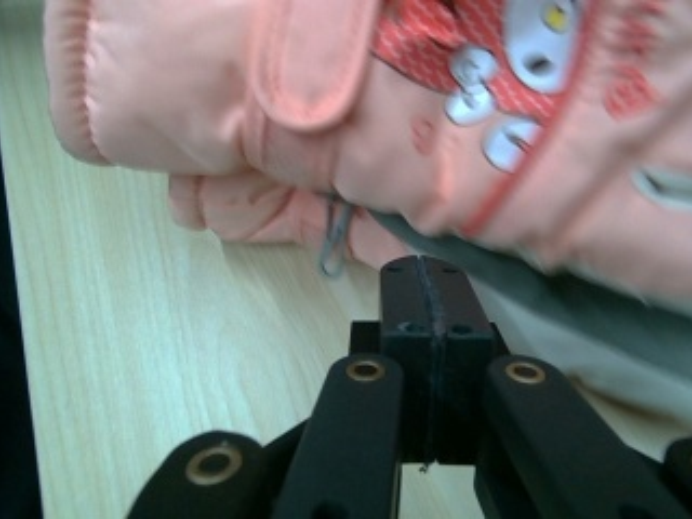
Query: How far is the spot at pixel (394, 295) from where the picture was taken (mm)?
Result: 90 millimeters
Query: does the camera sit more than 40 millimeters from the spot at pixel (213, 453)
Reply YES or NO.
Result: YES
Query: Please tell me the depth of the spot at pixel (100, 256) as seen from the camera. In mm, please.
Result: 184 millimeters
